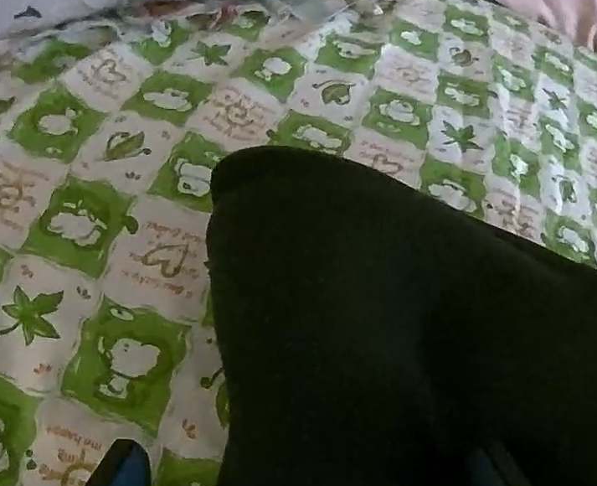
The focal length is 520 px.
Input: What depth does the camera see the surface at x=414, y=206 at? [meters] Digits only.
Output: 0.148
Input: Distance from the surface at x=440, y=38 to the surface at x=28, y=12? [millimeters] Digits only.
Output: 283
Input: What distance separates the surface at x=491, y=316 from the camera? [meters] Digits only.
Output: 0.125
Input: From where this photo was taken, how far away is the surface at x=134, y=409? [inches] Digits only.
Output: 6.3
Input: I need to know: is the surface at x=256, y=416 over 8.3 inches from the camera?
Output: no
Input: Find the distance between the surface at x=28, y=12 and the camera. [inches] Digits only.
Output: 9.6
